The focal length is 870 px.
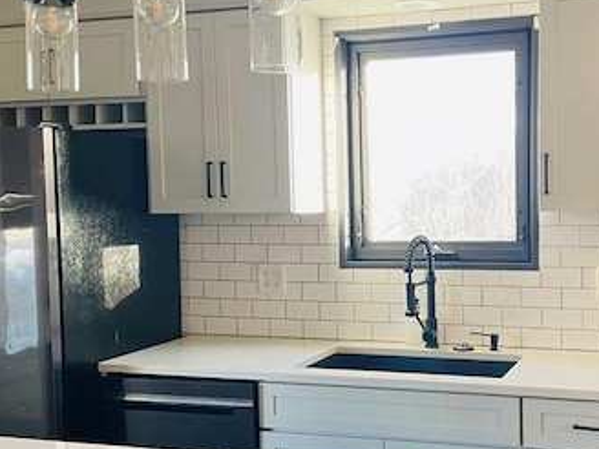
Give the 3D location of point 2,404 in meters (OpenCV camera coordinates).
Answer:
(-1.01, 0.62, 3.11)

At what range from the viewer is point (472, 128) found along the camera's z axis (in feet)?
10.9

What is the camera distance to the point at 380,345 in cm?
336

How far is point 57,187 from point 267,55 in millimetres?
1544

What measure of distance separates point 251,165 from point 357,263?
22.7 inches

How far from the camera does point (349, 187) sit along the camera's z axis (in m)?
3.52

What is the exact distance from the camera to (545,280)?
10.3ft

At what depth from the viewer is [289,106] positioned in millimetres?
3228

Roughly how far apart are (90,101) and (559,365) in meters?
2.09

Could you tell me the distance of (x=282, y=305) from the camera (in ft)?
11.8

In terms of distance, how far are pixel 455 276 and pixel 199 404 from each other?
1058mm

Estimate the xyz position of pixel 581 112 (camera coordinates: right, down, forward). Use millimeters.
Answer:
(911, -365, 2755)

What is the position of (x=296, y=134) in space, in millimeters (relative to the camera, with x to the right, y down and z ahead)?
(-6, -332, 3261)

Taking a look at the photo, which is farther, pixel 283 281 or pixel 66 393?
pixel 283 281

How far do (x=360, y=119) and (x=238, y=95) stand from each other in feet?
1.69

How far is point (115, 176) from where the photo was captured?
333 centimetres

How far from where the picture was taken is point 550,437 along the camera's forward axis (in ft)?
8.27

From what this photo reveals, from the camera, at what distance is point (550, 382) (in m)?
2.57

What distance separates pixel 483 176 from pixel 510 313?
539 millimetres
